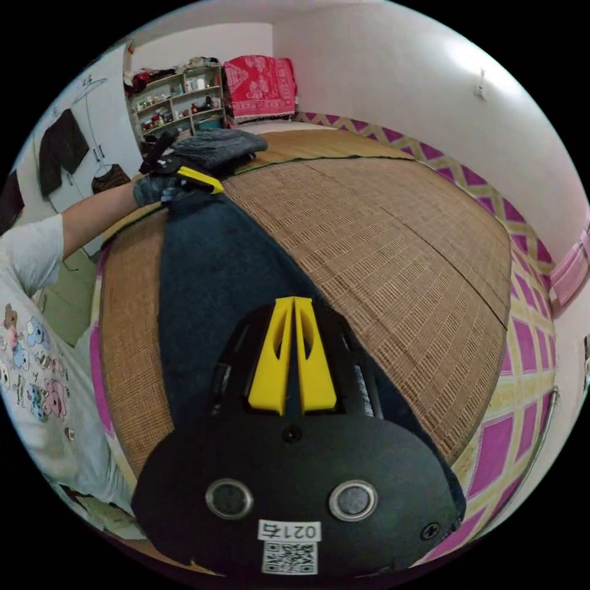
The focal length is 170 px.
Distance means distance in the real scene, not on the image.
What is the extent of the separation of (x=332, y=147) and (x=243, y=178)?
2.422 ft

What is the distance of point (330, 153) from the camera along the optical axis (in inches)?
30.22

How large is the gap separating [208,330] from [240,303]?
67 millimetres

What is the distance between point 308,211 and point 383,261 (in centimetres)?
24.1

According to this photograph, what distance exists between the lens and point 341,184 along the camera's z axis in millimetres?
556

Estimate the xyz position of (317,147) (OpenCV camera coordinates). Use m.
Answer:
(0.121, -0.952, 0.837)

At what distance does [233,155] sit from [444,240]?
0.775 meters

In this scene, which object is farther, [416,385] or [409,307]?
[409,307]

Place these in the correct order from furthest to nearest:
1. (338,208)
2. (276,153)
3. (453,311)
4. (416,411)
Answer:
(276,153) > (338,208) > (453,311) > (416,411)

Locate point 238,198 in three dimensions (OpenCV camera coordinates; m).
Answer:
(-0.185, -0.316, 0.471)

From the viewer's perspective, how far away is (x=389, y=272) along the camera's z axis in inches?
13.70

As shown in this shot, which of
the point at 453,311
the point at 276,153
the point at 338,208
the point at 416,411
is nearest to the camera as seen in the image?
the point at 416,411

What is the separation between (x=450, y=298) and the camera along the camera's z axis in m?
0.319

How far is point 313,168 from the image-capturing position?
0.622 m

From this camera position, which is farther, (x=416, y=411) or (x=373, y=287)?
(x=373, y=287)

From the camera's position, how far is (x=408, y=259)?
0.374m

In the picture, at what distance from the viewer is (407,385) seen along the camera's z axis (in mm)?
220

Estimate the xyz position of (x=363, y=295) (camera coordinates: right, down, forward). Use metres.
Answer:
(0.122, -0.007, 0.312)

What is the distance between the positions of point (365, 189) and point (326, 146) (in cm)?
66.1

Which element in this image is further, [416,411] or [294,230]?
[294,230]

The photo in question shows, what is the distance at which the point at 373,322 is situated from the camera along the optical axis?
0.283 metres

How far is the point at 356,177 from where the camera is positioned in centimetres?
60.8

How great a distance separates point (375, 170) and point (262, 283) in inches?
34.39
